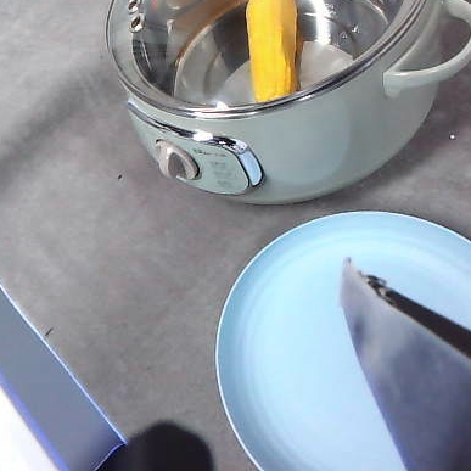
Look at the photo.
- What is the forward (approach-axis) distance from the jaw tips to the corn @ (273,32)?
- 34.3 cm.
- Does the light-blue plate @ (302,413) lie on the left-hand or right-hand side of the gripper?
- Right.
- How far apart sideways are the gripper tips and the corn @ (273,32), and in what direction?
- 9.5 cm right.
